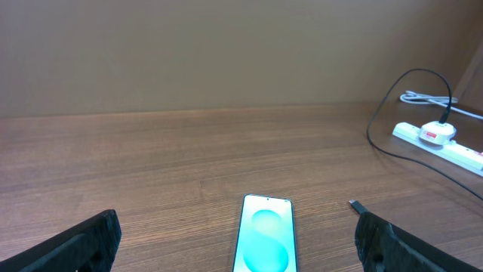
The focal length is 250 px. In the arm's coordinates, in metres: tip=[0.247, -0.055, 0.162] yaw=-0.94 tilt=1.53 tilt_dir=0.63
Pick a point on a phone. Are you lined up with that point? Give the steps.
Phone: pixel (266, 252)
Where the gripper would land if it went straight down: below the image
Gap right in the image: about 0.040 m
Gap up in the image: about 0.111 m
Image right, in the arm's axes = (cos(yaw), sin(yaw)) = (cos(-0.94), sin(-0.94)) = (0.590, -0.808)
Image up, in the arm's axes = (-sin(yaw), cos(yaw)) = (0.808, 0.590)
Move = gap right * image right + gap up * image up = 0.040 * (0.590, -0.808) + 0.111 * (0.808, 0.590) = (0.113, 0.033) m
Target = tip + move = (0.247, -0.055) + (0.113, 0.033) = (0.360, -0.022) m
Distance to move = sqrt(0.113^2 + 0.033^2) = 0.118 m
Lined up (within 0.02 m)? 0.118 >= 0.02, so no
